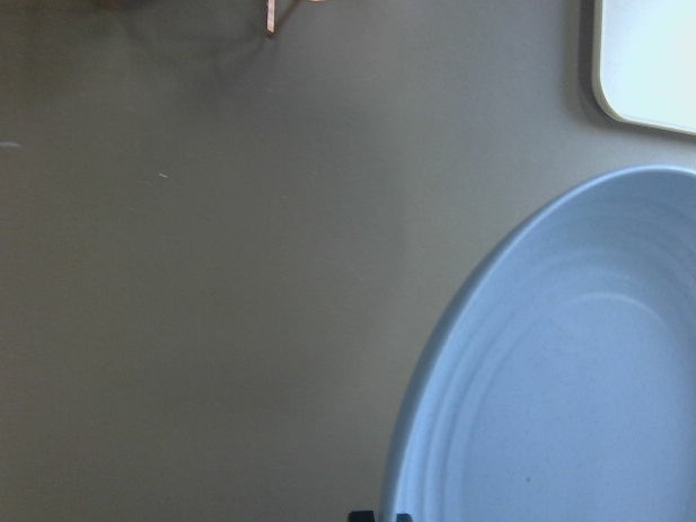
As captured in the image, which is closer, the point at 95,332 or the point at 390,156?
the point at 95,332

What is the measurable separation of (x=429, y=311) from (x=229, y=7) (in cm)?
23.3

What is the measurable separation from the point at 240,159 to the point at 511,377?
20.2 cm

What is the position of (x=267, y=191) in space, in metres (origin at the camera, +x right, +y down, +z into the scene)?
(-0.049, -0.043, 0.322)

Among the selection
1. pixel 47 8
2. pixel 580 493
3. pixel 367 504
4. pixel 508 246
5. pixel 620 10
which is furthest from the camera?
pixel 620 10

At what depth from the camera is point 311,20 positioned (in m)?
0.332

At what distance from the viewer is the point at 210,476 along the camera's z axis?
31.1 centimetres

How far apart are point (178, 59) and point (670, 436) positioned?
0.312 meters

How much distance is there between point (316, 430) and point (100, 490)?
12.8 centimetres

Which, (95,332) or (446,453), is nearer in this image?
(446,453)

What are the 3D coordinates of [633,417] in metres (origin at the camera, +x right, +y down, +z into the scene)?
(0.117, 0.064, 0.216)

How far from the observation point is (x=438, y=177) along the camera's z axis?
371 millimetres

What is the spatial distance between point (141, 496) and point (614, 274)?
27.1cm

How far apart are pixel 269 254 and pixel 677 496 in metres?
0.239

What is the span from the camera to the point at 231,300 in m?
0.314

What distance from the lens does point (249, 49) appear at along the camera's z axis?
316 millimetres

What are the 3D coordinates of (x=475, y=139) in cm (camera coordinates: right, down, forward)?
(9.2, -8.8, 38.2)

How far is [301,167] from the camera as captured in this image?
0.330 metres

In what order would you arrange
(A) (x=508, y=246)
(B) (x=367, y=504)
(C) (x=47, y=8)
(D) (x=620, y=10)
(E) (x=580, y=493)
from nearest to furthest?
(A) (x=508, y=246) < (E) (x=580, y=493) < (C) (x=47, y=8) < (B) (x=367, y=504) < (D) (x=620, y=10)

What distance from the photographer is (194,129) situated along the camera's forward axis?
11.98 inches

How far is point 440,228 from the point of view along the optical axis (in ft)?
1.220

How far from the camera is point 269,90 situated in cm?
32.1

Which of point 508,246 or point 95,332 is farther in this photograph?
point 95,332
